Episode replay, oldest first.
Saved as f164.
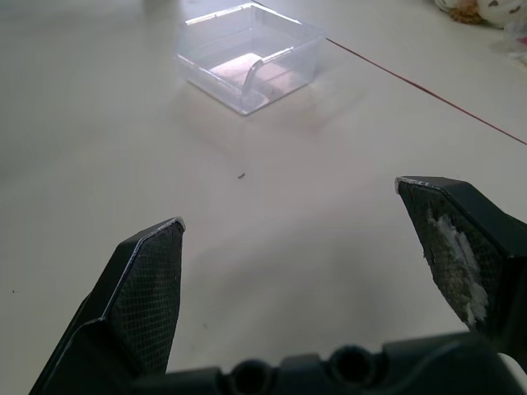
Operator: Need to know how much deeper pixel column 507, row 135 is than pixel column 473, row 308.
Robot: It's 6.5in farther away.
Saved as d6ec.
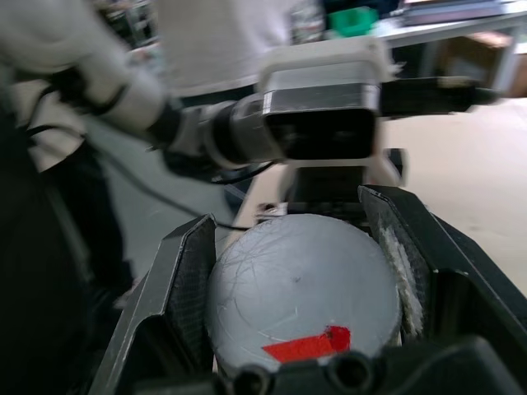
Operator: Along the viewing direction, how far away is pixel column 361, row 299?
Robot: Somewhere near 2.8in.
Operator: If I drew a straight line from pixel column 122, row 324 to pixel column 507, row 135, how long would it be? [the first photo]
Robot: Looks like 10.8in.
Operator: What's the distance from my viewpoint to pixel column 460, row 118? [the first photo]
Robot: 9.6in.
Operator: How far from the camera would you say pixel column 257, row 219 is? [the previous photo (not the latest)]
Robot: I'd say 6.5in.
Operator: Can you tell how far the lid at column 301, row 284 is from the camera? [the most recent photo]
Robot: About 3.0in from the camera.
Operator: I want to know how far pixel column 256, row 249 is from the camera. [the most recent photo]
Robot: Roughly 3.4in from the viewpoint.
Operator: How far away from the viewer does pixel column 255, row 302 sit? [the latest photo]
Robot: About 3.0in.
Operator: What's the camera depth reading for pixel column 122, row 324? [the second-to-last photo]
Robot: 2.5in.
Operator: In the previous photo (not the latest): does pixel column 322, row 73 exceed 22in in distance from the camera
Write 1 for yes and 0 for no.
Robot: 0
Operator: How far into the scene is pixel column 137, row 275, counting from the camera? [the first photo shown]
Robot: Pixel column 137, row 275 sits about 2.8in away.
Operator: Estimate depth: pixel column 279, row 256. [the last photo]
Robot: 3.2in from the camera.
